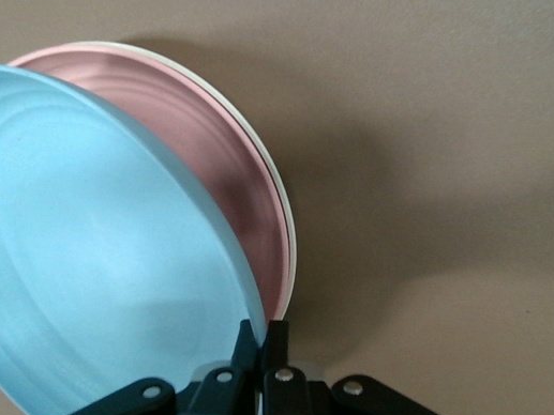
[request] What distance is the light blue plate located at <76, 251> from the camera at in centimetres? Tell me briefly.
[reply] 19.9 cm or so.
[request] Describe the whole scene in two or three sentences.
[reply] Round plates or shallow dishes overlap on the left, with a light blue one in front, a pink one behind it and a pale cream or white rim showing behind that. A black gripper with visible screws reaches in from the bottom edge. The background is a plain tan surface with a soft shadow to the right of the dishes.
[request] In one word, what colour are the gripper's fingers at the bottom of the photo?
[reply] Black
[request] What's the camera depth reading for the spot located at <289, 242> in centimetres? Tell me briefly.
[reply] Depth: 20.2 cm.
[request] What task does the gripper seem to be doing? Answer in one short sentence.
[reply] It seems to be gripping or handling the edge of a dish in a stack.
